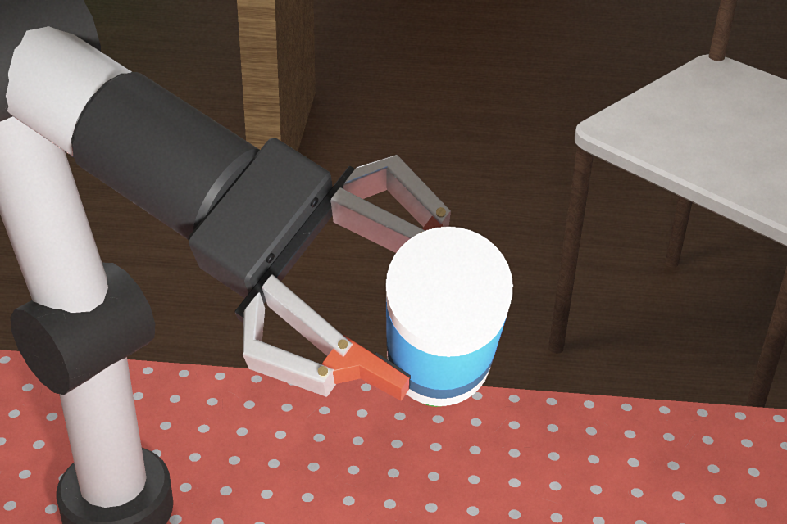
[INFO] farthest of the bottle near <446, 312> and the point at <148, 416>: the point at <148, 416>
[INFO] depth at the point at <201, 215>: 51cm
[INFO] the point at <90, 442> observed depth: 80cm
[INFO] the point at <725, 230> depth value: 234cm
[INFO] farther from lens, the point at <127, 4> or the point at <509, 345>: the point at <127, 4>
